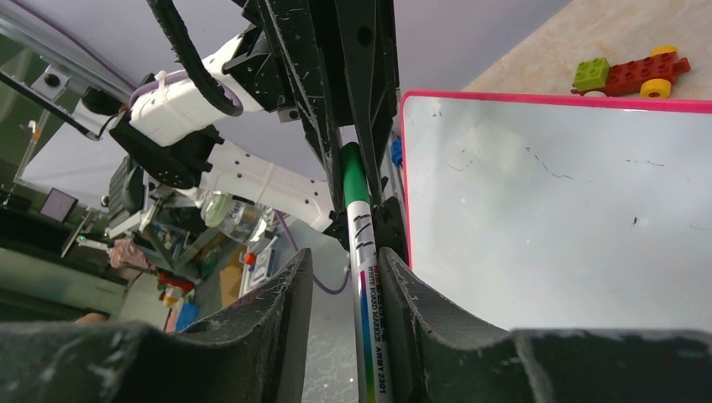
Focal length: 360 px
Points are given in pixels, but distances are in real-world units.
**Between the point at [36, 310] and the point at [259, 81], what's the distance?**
5097 millimeters

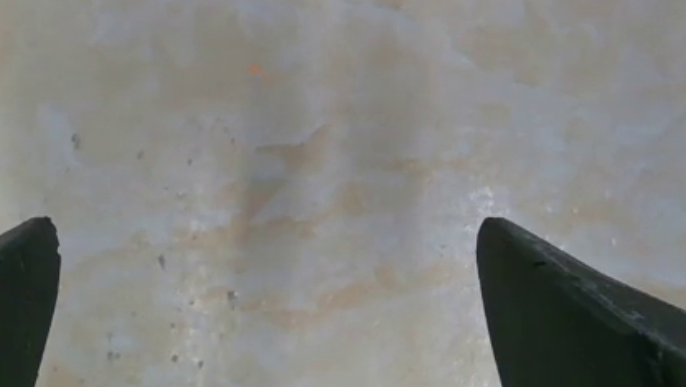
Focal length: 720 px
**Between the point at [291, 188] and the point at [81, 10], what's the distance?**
106 millimeters

